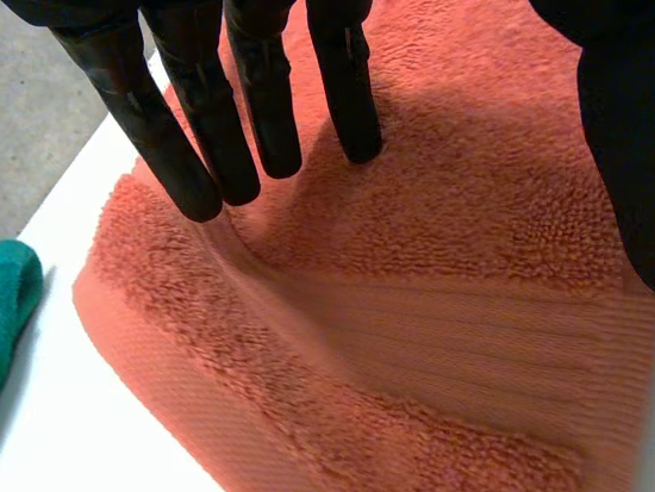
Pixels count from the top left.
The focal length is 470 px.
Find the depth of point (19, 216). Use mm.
569
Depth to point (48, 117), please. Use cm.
57.0
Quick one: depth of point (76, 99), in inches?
23.0
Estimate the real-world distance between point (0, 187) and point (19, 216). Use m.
0.038
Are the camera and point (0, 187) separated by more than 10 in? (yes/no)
Yes
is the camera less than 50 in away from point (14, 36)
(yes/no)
Yes
